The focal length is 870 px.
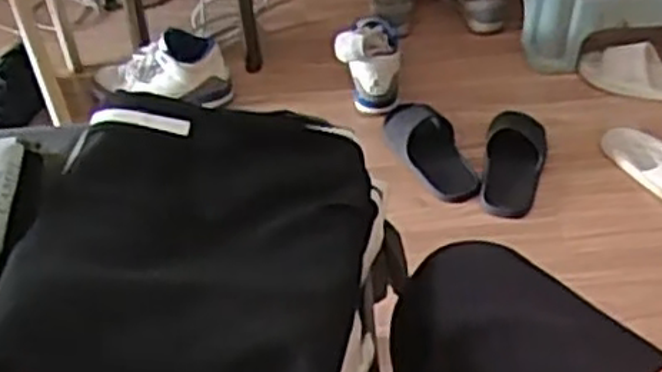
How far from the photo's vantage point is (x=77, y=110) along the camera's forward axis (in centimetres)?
178.0

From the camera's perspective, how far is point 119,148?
741 millimetres

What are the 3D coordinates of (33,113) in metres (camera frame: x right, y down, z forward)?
(-0.580, -0.142, 1.735)

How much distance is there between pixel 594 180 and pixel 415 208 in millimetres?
312

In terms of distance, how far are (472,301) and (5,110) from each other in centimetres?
130.3

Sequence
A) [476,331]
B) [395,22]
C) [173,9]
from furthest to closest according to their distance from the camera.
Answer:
[173,9] → [395,22] → [476,331]

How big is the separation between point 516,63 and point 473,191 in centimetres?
40.5

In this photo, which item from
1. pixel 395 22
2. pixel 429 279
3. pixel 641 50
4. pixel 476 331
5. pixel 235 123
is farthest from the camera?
pixel 395 22

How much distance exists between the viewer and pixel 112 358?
598 millimetres

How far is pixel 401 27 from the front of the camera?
1.84m

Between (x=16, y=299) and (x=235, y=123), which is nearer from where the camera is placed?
(x=16, y=299)

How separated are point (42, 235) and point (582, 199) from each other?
3.320 ft

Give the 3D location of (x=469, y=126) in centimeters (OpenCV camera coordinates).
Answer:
(26.1, -11.2, 162.8)

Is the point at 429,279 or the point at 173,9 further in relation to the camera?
the point at 173,9

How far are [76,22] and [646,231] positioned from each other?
1.31m

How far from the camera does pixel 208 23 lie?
193.1cm

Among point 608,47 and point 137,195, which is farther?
point 608,47

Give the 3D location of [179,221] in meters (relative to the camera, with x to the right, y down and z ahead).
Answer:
(-0.120, 0.028, 0.702)

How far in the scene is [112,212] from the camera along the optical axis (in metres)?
0.70

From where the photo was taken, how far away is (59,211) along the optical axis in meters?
0.69

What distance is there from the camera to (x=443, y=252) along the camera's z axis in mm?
715

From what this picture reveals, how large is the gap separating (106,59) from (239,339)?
4.535 feet

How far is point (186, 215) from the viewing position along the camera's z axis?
2.318 feet
